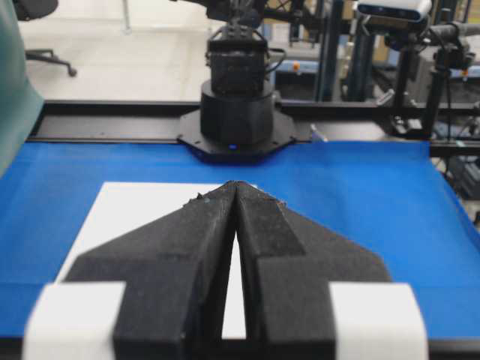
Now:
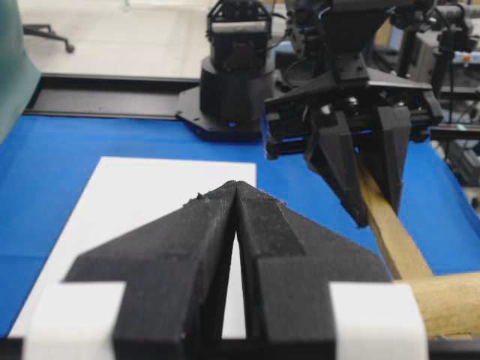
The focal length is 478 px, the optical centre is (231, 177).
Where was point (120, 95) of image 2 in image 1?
[122, 120]
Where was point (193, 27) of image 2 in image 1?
[194, 48]
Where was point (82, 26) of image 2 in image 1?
[84, 50]
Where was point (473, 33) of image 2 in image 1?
[469, 51]
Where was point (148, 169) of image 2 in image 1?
[151, 193]
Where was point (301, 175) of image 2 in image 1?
[302, 195]
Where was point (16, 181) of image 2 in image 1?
[21, 209]
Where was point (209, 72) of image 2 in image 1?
[209, 96]
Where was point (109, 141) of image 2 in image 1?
[111, 166]
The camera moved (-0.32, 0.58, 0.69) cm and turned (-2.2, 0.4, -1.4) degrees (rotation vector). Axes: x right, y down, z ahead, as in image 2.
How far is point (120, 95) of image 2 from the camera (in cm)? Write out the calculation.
In image 1: (122, 120)
Lens distortion: small
Without the rotation = (122, 120) rotated by (2.2, -0.4, 1.4) degrees = (120, 98)
Shift in y = 98 - 95 = 3 px, too small to triangulate
Depth ~ 87.4 cm
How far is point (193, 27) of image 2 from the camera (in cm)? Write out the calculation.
In image 1: (194, 48)
Lens distortion: small
Without the rotation = (194, 48) rotated by (2.2, -0.4, 1.4) degrees = (194, 27)
Shift in x = 194 - 193 = 1 px, too small to triangulate
Depth ~ 419.0 cm
